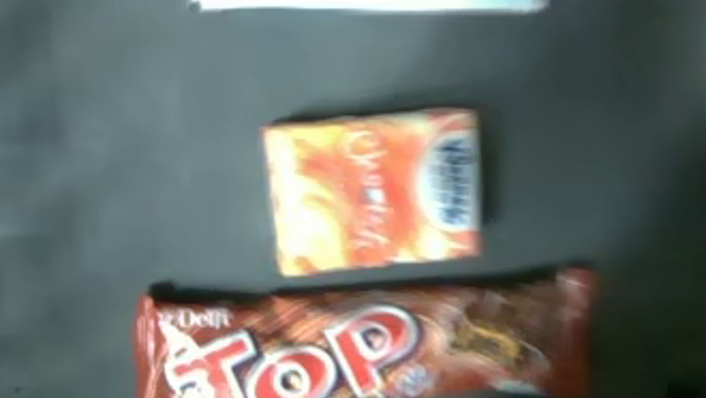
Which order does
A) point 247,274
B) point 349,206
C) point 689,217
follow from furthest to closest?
point 689,217
point 247,274
point 349,206

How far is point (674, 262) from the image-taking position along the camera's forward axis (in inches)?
11.58

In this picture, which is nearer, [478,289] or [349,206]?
[349,206]

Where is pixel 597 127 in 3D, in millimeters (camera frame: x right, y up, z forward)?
(98, 29, 281)

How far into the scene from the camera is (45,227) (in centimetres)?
25.2

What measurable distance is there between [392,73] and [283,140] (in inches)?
2.22

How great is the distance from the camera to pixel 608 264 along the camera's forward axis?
0.289 m

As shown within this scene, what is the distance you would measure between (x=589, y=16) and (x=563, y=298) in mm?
112

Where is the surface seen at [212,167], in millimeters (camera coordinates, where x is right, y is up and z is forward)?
(-53, 12, 258)

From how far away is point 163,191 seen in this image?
25.6 centimetres

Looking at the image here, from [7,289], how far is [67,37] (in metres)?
0.095

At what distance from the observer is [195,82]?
0.252 m

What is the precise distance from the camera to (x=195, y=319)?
251 millimetres

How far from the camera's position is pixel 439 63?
0.266m

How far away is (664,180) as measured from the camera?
289mm

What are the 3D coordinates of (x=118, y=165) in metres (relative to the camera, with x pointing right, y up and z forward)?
(-0.086, 0.012, 0.252)

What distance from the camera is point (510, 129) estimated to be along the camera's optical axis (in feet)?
0.901

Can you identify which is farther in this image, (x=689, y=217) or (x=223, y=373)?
(x=689, y=217)

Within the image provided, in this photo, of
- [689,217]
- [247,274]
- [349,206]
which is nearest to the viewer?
[349,206]

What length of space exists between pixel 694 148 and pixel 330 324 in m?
0.166

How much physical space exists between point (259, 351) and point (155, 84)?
0.104 m

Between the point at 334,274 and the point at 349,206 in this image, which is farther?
the point at 334,274

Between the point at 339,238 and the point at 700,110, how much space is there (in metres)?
0.162
